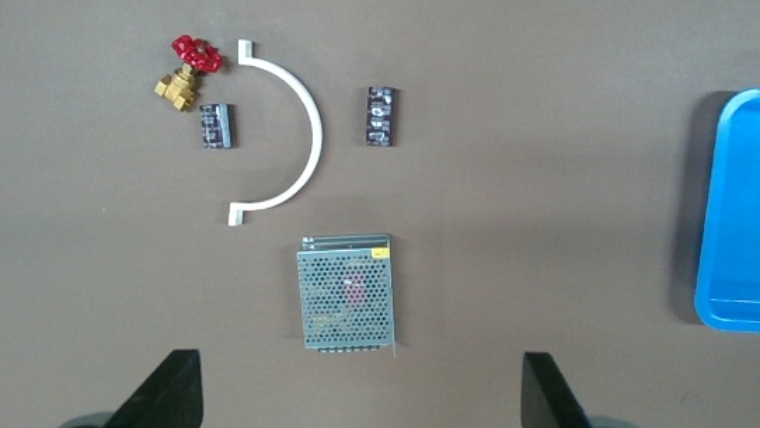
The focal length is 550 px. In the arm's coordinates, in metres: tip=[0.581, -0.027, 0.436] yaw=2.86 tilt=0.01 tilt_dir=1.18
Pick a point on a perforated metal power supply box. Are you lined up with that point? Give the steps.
Perforated metal power supply box: at (342, 268)
Where the gripper would land: (387, 192)
Offset right in the image ~ -0.049 m
Offset up in the image ~ -0.077 m
Image right, in the arm's axes = (cos(yaw), sin(yaw)) = (cos(2.86), sin(2.86)) = (-0.961, 0.278)
Image up, in the arm's axes = (-sin(yaw), cos(yaw)) = (-0.278, -0.961)
Move = offset right * image right + offset up * image up = -0.049 * (-0.961, 0.278) + (-0.077) * (-0.278, -0.961) = (0.068, 0.060) m
New position = tip + move = (0.581, -0.027) + (0.068, 0.060) = (0.649, 0.033) m
Distance to move = sqrt(0.068**2 + 0.060**2) = 0.091 m
Lined up (within 0.02 m)? 0.091 >= 0.02, so no
